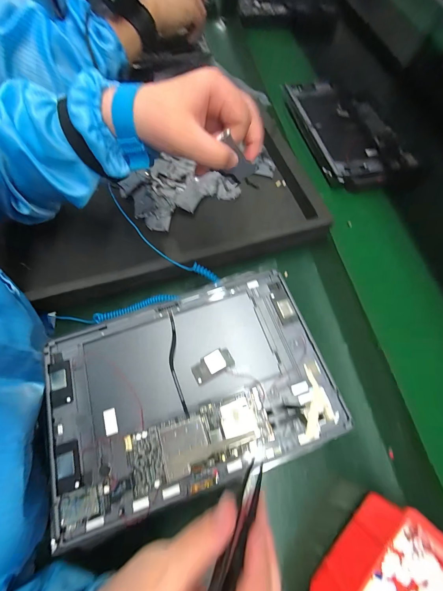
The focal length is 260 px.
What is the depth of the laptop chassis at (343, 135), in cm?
47.0
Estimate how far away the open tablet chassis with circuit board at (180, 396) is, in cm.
24.4
